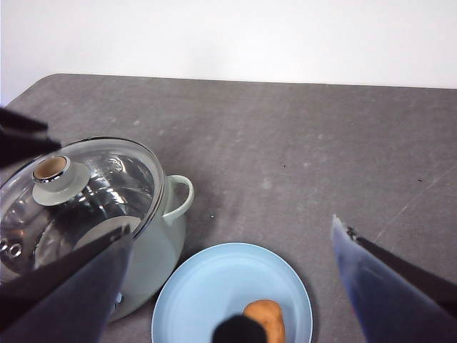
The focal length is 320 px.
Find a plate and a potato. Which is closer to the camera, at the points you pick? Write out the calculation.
Plate: at (214, 285), depth ~ 45.2 cm
Potato: at (265, 314), depth ~ 36.7 cm
Comparison: 36.7 < 45.2
Closer: potato
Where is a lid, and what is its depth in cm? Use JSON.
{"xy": [107, 193], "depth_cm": 52.2}
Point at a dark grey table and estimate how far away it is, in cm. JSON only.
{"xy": [321, 142], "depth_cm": 62.9}
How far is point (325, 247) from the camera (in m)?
0.475
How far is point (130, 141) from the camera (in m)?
0.482
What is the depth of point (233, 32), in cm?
75.0
